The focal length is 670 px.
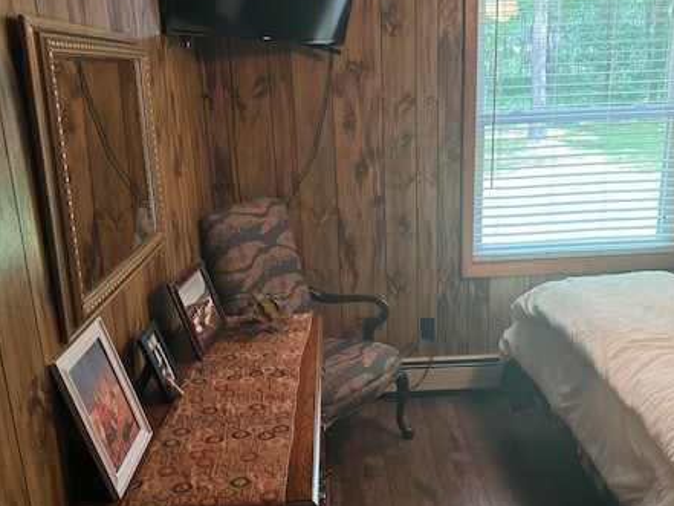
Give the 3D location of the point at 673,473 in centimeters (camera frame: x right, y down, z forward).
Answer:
(84, 55, 162)

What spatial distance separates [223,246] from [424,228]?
1.01 metres

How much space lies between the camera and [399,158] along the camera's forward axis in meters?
3.18

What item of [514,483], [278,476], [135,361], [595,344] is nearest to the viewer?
[278,476]

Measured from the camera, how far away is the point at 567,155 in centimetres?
321

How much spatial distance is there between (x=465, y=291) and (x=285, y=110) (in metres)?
1.26

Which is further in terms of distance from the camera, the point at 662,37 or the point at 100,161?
the point at 662,37

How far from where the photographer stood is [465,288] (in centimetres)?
335

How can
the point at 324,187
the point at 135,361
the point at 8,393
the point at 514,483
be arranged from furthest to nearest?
the point at 324,187 > the point at 514,483 > the point at 135,361 > the point at 8,393

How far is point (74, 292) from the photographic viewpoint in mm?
1370

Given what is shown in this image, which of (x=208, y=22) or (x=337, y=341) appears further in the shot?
(x=337, y=341)

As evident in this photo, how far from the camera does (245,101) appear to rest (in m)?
3.09

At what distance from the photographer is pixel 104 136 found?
1640mm

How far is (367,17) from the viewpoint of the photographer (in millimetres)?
3012

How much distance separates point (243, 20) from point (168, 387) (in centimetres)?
144

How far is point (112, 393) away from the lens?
1.46 metres

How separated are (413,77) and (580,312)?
1.34 m

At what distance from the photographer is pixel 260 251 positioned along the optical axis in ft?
9.53

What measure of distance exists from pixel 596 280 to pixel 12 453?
89.2 inches

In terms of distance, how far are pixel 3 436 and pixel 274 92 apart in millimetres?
2258

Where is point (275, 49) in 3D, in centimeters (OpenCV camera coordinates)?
(-27, -91, 304)

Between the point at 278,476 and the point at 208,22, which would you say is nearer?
the point at 278,476

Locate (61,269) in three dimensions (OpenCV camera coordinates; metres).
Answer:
(-0.54, 0.03, 1.32)
